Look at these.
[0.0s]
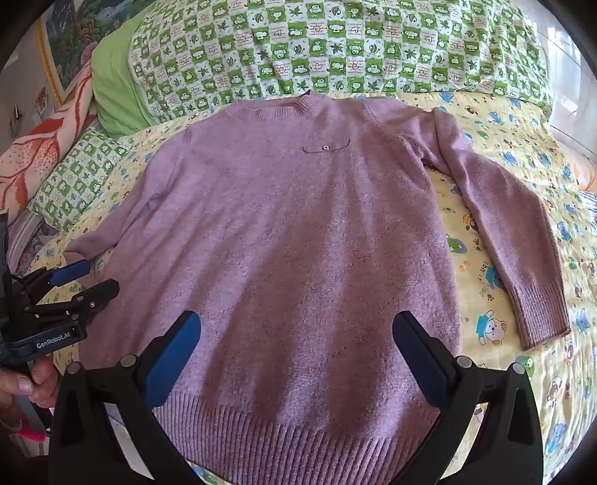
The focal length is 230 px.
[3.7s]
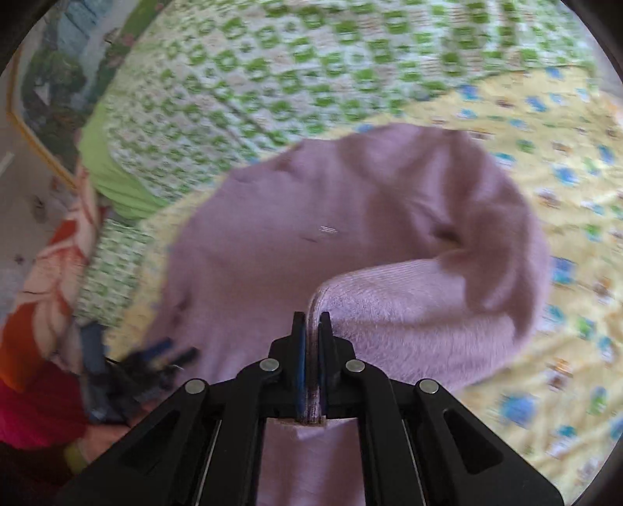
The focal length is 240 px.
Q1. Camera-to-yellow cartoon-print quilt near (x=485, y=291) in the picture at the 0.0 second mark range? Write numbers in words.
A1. sixteen centimetres

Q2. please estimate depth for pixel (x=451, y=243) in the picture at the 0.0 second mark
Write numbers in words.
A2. twenty centimetres

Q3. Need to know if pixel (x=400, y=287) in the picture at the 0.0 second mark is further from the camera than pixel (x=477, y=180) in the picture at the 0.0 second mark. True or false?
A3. false

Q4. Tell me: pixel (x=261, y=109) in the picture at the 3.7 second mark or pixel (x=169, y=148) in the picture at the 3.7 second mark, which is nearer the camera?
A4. pixel (x=261, y=109) in the picture at the 3.7 second mark

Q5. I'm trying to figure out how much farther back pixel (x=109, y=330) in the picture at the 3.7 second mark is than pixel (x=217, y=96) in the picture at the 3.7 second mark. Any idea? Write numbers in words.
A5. twenty-one centimetres

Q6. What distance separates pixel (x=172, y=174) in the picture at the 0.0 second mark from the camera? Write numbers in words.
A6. thirty-six centimetres

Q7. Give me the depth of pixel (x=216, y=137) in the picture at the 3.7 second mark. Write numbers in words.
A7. forty-four centimetres

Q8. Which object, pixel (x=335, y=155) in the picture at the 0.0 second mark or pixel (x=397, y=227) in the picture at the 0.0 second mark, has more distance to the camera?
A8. pixel (x=335, y=155) in the picture at the 0.0 second mark

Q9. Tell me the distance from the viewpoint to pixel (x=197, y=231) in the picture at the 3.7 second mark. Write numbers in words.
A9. forty-four centimetres

